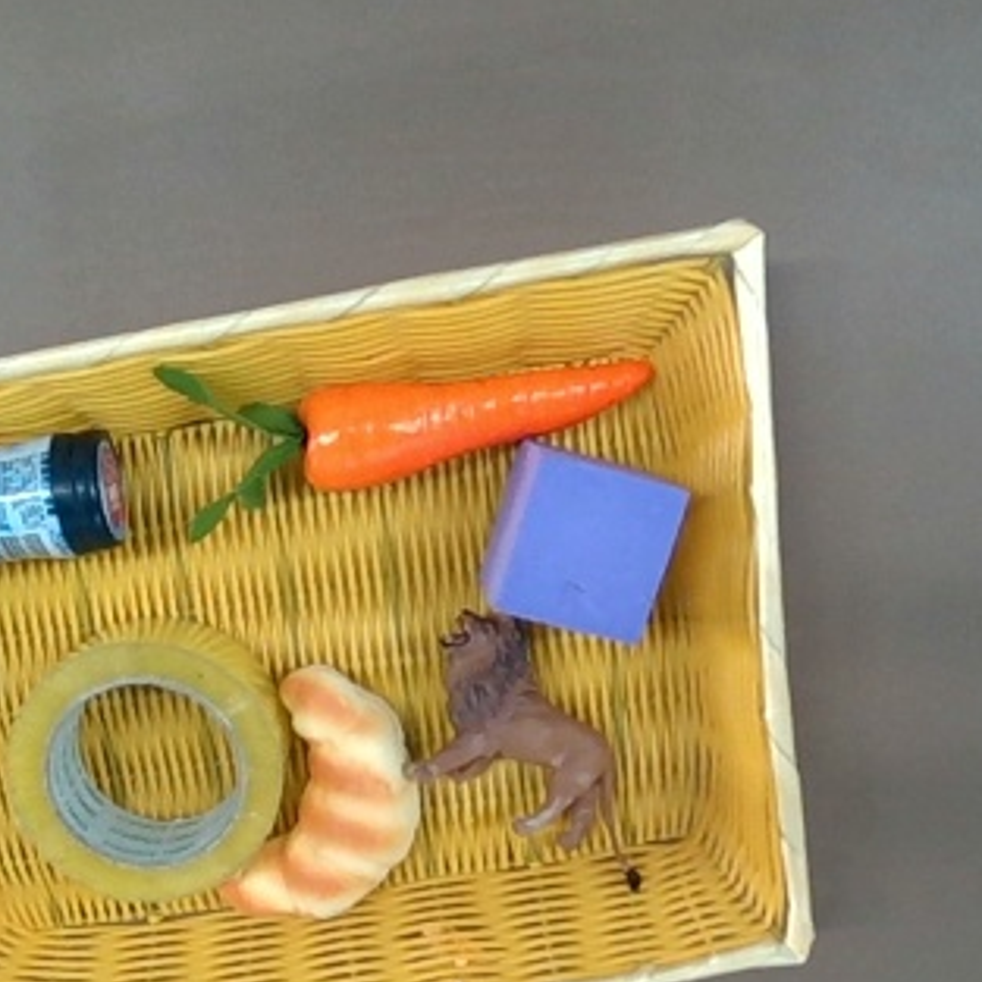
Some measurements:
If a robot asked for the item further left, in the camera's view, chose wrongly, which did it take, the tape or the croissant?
the croissant
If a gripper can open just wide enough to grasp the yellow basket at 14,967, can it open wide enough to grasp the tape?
yes
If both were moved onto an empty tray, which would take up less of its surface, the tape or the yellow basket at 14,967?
the tape
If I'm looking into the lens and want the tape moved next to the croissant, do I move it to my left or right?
left
